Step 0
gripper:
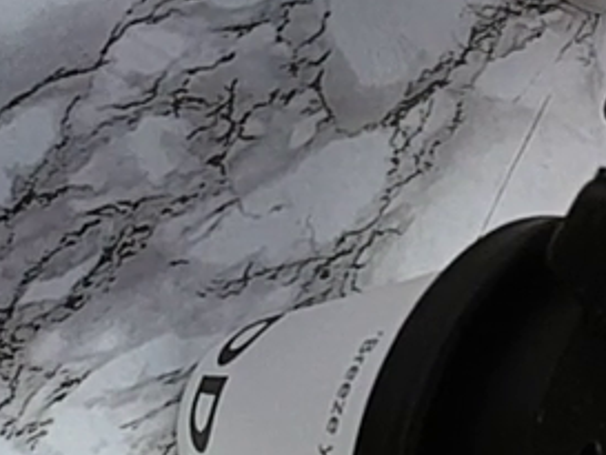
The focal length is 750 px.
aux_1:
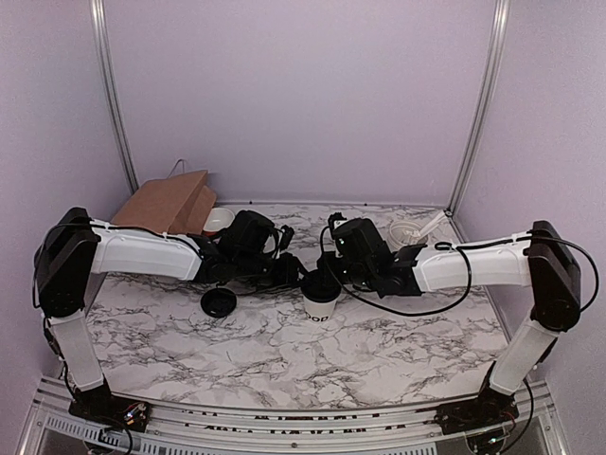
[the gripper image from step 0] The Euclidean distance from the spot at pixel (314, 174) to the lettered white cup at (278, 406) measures 4.1 inches.
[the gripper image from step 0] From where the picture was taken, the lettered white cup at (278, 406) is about 4.9 inches away.
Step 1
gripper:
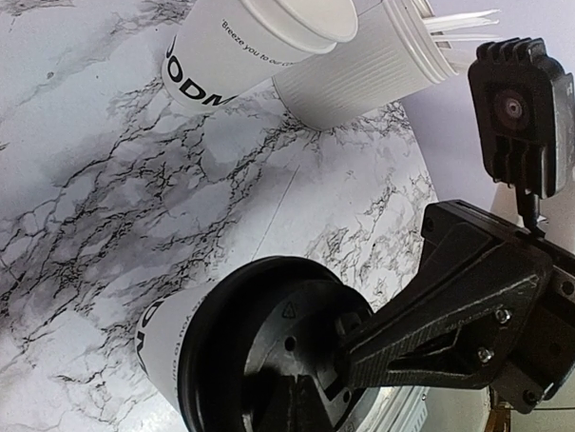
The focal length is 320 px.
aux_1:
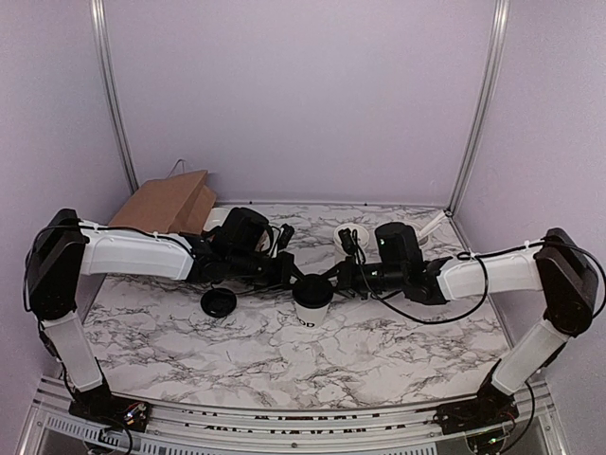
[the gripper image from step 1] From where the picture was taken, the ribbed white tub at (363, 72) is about 9.7 inches away.
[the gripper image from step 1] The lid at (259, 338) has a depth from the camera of 3.4 inches.
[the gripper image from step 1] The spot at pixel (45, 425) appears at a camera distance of 4.6 inches.
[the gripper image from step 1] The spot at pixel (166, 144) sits 8.3 inches from the camera.
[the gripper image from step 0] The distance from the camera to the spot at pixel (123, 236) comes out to 7.4 inches.
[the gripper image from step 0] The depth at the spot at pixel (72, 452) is 6.8 inches.
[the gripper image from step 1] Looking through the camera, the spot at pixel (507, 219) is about 5.3 inches away.
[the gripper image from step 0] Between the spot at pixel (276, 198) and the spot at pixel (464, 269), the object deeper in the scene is the spot at pixel (276, 198).
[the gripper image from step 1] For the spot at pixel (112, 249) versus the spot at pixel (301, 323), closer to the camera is the spot at pixel (301, 323).
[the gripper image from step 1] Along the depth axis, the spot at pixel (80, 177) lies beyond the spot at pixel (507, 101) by 3.1 inches.
